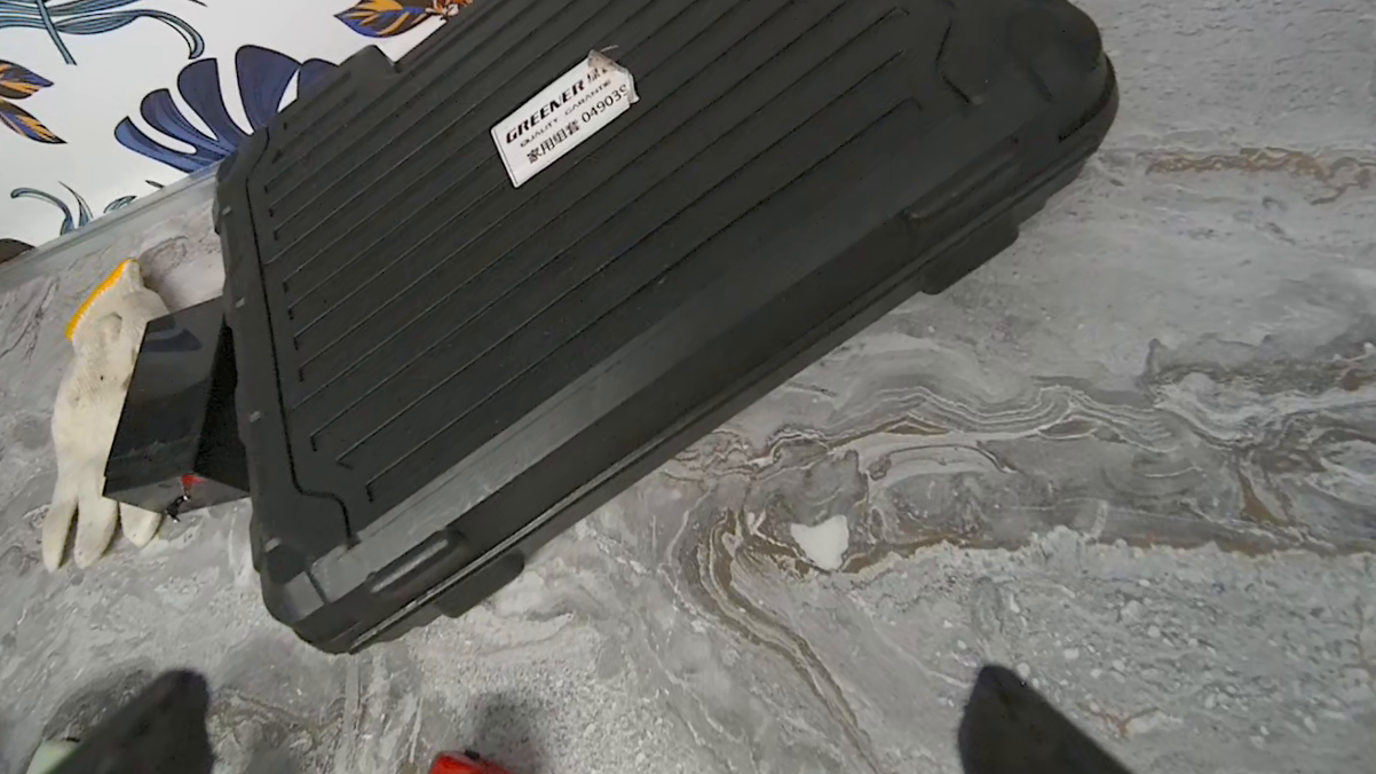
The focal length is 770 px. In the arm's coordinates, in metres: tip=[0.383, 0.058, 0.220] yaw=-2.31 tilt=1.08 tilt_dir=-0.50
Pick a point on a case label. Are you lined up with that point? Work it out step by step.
Case label: at (591, 94)
Where the gripper would land if lowered vertically: (851, 772)
Error right in the picture ≈ -0.059 m
Error up in the picture ≈ 0.235 m
Picture right, in the arm's axes = (cos(yaw), sin(yaw)) = (cos(-2.31), sin(-2.31)) = (-0.674, -0.739)
Picture up, in the arm's axes = (-sin(yaw), cos(yaw)) = (0.739, -0.674)
Move = error right * picture right + error up * picture up = -0.059 * (-0.674, -0.739) + 0.235 * (0.739, -0.674) = (0.213, -0.115) m
Goal = tip + move = (0.383, 0.058) + (0.213, -0.115) = (0.596, -0.057) m
Distance to move = sqrt(0.213^2 + (-0.115)^2) = 0.242 m
Lined up (within 0.02 m)? 0.242 >= 0.02, so no
